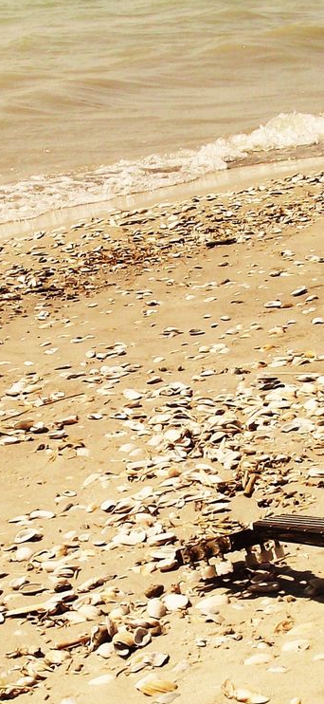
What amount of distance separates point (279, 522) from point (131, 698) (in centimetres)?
87

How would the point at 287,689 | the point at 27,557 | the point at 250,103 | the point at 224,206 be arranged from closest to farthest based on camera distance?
1. the point at 287,689
2. the point at 27,557
3. the point at 224,206
4. the point at 250,103

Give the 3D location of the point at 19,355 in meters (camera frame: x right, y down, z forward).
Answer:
(-1.07, 0.03, 7.68)

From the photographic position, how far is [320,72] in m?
19.9

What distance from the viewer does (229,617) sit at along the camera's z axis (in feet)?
12.9

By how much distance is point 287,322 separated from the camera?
24.6 feet

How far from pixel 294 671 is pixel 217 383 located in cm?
329

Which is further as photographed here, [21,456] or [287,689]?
[21,456]

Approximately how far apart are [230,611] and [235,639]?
224mm

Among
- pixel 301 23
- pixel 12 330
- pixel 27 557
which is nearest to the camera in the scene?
pixel 27 557

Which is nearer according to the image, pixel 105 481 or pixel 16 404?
pixel 105 481

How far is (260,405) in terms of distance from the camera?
607 centimetres

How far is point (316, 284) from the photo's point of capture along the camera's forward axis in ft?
26.6

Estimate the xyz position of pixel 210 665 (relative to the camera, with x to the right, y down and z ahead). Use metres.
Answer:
(0.17, 1.12, 3.60)

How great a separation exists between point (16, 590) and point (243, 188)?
839 cm

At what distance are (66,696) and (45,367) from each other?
3.97 metres

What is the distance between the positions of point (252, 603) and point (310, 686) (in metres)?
0.72

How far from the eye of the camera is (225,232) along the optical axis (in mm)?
9880

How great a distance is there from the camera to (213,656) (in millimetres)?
3670

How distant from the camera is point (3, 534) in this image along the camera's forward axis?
507 cm

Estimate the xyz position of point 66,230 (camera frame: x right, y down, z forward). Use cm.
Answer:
(-101, -129, 1101)

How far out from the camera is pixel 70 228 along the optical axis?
11.1 meters

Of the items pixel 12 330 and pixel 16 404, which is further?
pixel 12 330
